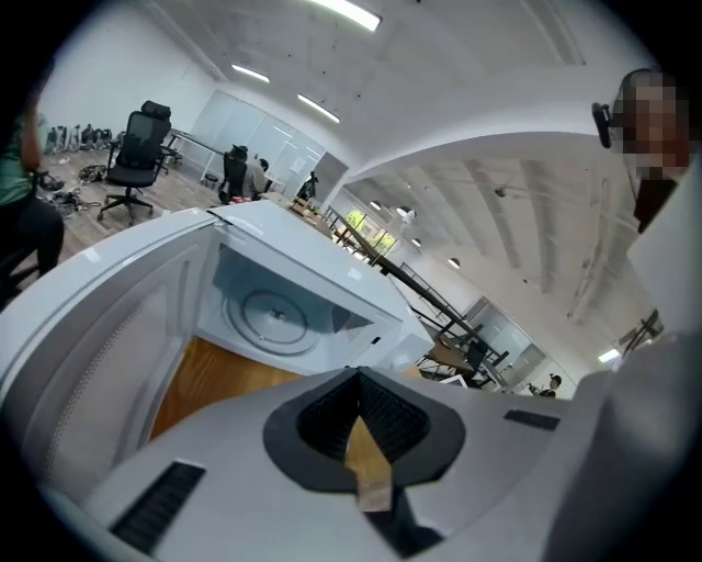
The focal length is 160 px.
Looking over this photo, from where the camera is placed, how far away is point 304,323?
441 mm

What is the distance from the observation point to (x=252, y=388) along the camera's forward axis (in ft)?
0.86

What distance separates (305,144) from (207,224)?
5.34 meters

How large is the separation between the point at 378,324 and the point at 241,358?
0.29 metres

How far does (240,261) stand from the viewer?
0.39 m

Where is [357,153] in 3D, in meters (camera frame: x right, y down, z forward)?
(0.099, -3.797, 4.061)

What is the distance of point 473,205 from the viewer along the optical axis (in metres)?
3.11

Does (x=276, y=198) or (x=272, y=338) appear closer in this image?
(x=272, y=338)

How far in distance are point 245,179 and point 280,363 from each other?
2.67 metres

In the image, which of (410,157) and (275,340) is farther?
(410,157)

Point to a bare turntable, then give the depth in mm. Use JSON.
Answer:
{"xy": [272, 319], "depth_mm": 377}

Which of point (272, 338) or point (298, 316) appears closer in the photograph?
point (272, 338)

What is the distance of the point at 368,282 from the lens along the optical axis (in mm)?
350

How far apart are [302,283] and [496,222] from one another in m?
4.40

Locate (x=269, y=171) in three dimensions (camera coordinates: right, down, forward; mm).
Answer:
(-2331, -3121, 3786)

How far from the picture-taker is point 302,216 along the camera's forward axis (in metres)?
1.92

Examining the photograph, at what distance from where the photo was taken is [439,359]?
44.69 inches

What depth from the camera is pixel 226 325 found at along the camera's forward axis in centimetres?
27.5
